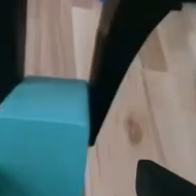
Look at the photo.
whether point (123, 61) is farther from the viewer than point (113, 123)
no
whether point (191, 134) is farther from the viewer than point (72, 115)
yes
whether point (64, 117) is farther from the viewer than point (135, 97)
no
